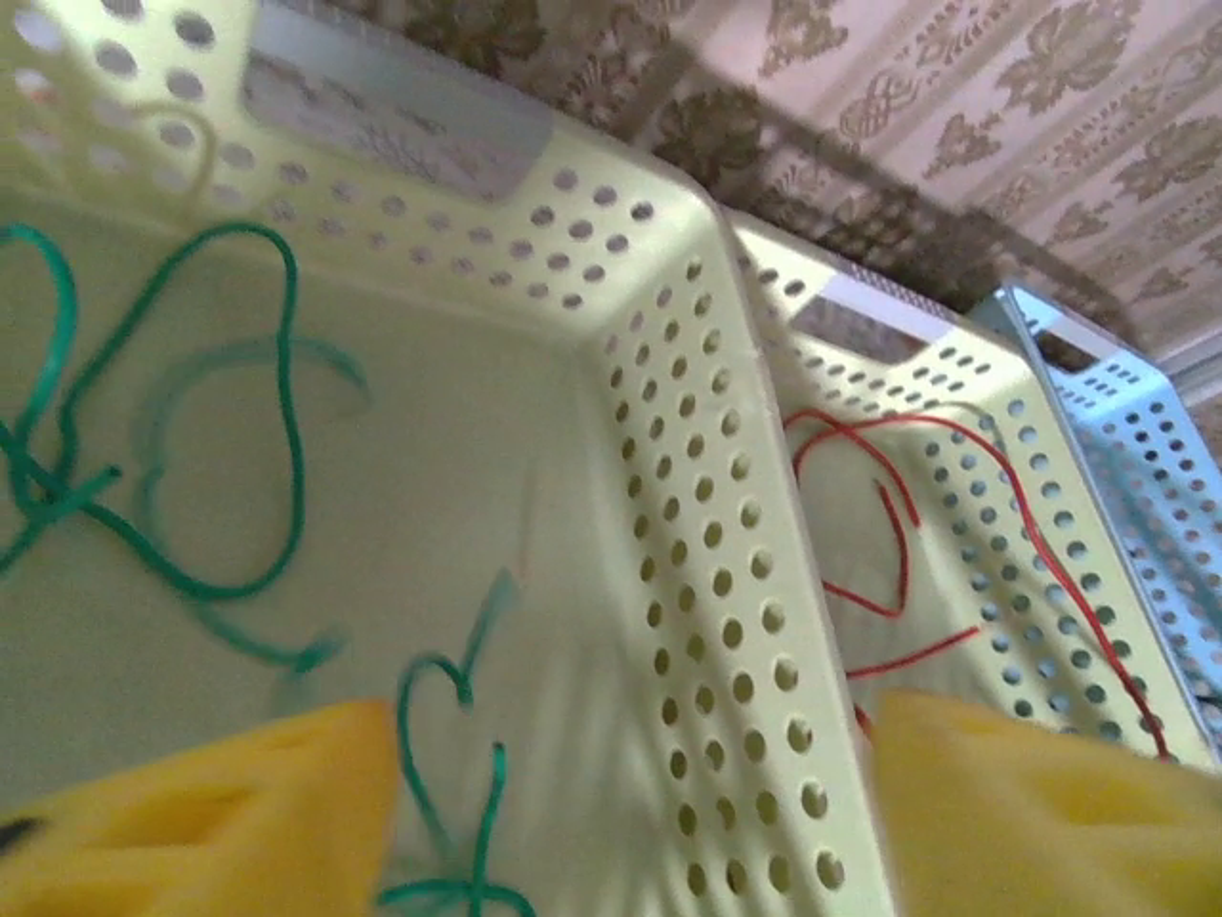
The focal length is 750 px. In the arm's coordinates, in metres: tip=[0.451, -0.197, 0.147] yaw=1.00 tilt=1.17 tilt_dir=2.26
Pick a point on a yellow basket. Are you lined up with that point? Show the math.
Yellow basket: pixel (545, 325)
Going straight down, the gripper lands at: (341, 849)
Gap right in the image ≈ 0.036 m
Gap up in the image ≈ 0.177 m
Image right, in the arm's axes = (cos(yaw), sin(yaw)) = (cos(1.00), sin(1.00)) = (0.540, 0.841)
Image up, in the arm's axes = (-sin(yaw), cos(yaw)) = (-0.841, 0.540)
Move = gap right × image right + gap up × image up = 0.036 × (0.540, 0.841) + 0.177 × (-0.841, 0.540) = (-0.129, 0.126) m
Goal = tip + move = (0.451, -0.197) + (-0.129, 0.126) = (0.322, -0.071) m
Length of the move = √((-0.129)² + 0.126²) = 0.180 m
Lined up (within 0.02 m)? 0.180 ≥ 0.02, so no
